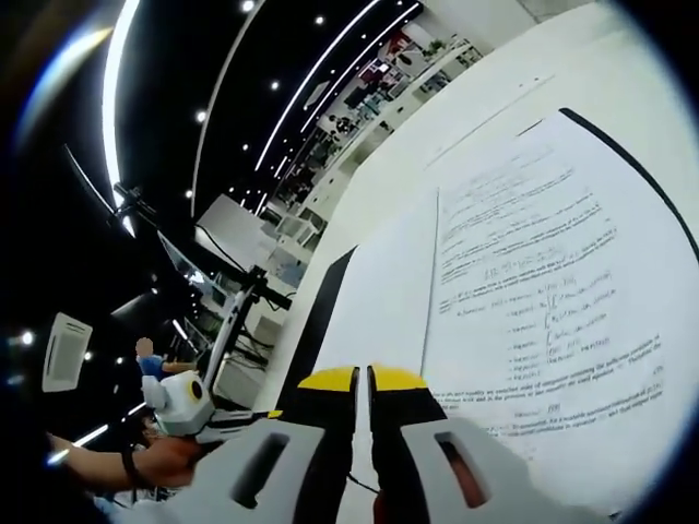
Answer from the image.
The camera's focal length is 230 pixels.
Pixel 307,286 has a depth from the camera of five hundred fifty millimetres.
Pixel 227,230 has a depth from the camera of three thousand nine hundred seventy-five millimetres.
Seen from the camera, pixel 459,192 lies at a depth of two hundred seventeen millimetres.
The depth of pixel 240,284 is six hundred five millimetres.
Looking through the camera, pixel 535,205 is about one hundred twenty-four millimetres away.
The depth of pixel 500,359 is ninety-eight millimetres.
